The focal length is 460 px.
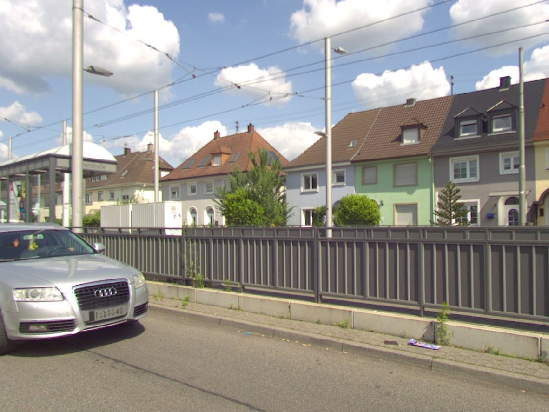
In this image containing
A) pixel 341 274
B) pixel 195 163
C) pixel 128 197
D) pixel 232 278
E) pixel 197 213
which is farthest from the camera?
pixel 128 197

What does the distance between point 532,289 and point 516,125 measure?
29110 millimetres

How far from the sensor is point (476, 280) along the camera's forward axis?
4667 mm

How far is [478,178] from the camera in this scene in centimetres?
3005

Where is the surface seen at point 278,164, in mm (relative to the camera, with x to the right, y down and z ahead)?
(293, -3440, 40185)

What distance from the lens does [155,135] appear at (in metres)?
26.8

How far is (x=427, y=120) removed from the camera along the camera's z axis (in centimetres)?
3547

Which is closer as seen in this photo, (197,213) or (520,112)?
(520,112)

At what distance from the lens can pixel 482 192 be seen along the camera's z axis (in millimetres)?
29867

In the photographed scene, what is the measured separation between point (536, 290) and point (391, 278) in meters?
1.49

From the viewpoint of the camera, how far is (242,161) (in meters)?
45.6

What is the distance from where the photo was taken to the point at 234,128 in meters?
52.7

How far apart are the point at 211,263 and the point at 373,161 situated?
28.4m

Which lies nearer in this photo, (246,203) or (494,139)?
(494,139)

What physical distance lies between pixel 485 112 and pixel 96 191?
46.6 metres

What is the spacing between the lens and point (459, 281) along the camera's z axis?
4.75 meters

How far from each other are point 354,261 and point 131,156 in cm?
6113

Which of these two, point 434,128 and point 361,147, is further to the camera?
point 361,147

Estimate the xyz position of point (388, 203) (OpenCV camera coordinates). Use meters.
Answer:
(8.34, -0.15, 34.00)

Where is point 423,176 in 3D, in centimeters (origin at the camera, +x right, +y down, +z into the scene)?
(1040, -202, 3233)

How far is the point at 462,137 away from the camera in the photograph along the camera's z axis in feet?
104

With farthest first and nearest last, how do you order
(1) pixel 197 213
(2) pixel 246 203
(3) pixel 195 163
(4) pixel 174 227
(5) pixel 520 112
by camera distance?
1. (3) pixel 195 163
2. (1) pixel 197 213
3. (2) pixel 246 203
4. (5) pixel 520 112
5. (4) pixel 174 227

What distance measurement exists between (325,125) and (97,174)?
938cm
